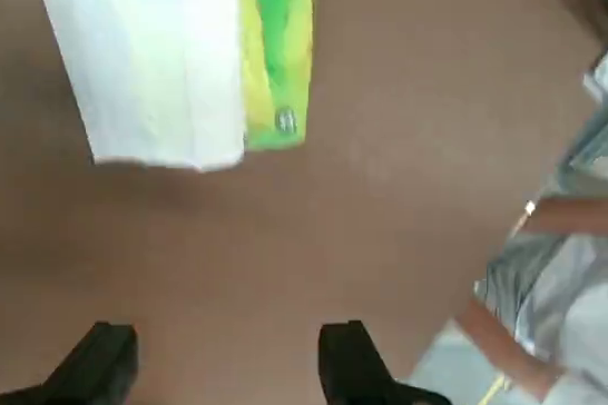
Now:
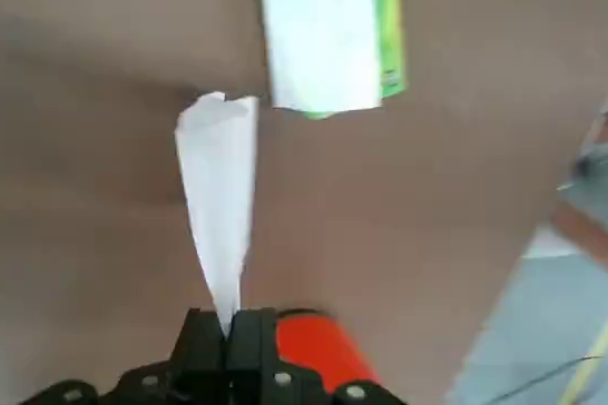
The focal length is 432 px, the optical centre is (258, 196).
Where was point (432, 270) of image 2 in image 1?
[317, 370]
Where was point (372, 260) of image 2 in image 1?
[241, 355]
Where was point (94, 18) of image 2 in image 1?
out of view
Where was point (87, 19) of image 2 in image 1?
out of view
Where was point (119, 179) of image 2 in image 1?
out of view
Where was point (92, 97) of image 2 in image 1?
out of view
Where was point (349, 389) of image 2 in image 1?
on the gripper
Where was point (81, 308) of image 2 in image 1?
out of view
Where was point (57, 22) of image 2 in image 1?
out of view
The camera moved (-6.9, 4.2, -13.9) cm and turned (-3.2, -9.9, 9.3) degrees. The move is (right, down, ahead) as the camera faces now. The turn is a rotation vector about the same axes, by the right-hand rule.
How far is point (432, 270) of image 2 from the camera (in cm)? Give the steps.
Match in image 1: (317, 370)
Lens distortion: small
Corrected for the turn = (317, 370) rotated by (3.2, 9.9, -9.3) degrees = (420, 332)
Disparity in y = 332 - 270 = 62 px
Pixels from centre = 332 - 196 = 136 px
Depth = (focal length · move down - pixels from centre · move ahead) / disparity = (432 · 4.2 - 136 · (-13.9)) / 62 = (1814.4 - (-1890.4)) / 62 = 3704.8 / 62 = 59.8 cm
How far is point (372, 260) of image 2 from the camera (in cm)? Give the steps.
Match in image 1: (241, 355)
Lens distortion: small
Corrected for the turn = (241, 355) rotated by (3.2, 9.9, -9.3) degrees = (339, 325)
Disparity in y = 325 - 260 = 65 px
Pixels from centre = 325 - 196 = 129 px
Depth = (focal length · move down - pixels from centre · move ahead) / disparity = (432 · 4.2 - 129 · (-13.9)) / 65 = (1814.4 - (-1793.1)) / 65 = 3607.5 / 65 = 55.5 cm
